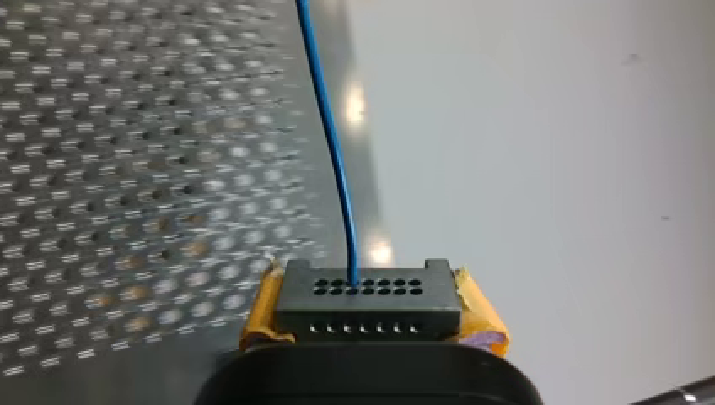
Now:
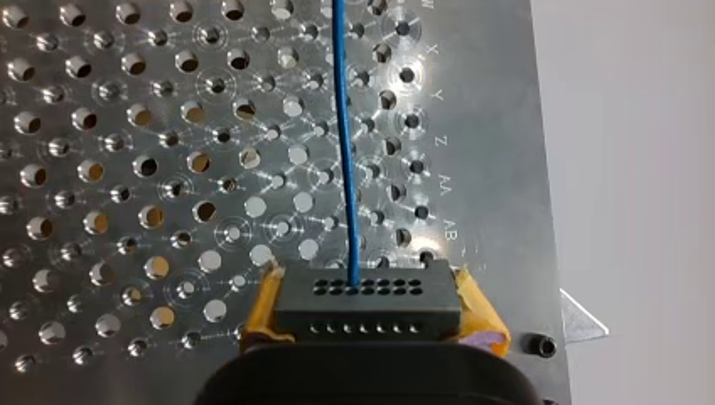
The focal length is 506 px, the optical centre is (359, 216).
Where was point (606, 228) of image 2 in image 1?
[434, 238]
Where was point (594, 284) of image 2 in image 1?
hidden
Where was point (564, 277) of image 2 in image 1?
hidden
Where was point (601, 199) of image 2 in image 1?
[429, 220]
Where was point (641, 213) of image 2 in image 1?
[458, 226]
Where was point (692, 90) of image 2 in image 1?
[487, 141]
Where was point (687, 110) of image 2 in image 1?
[484, 155]
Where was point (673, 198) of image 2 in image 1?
[480, 214]
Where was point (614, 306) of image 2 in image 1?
hidden
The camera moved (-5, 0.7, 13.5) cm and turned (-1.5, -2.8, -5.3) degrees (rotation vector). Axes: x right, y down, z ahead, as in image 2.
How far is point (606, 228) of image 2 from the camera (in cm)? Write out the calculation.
Match in image 1: (434, 238)
Lens distortion: small
Without the rotation = (434, 238) rotated by (1.5, 2.8, 5.3) degrees = (458, 233)
Shift in x = 458 - 606 = -148 px
Pixels from centre = 458 - 359 = 99 px
Depth = (focal length × move right - pixels from centre × move ahead) / shift = (506 × (-5) - 99 × 13.5) / (-148) = (-2530 - 1336.5) / (-148) = -3866.5 / (-148) = 26.1 cm
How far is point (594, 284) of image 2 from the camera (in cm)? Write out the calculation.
Match in image 1: hidden, so can't triangulate
Depth by eye ≈ 26.1 cm
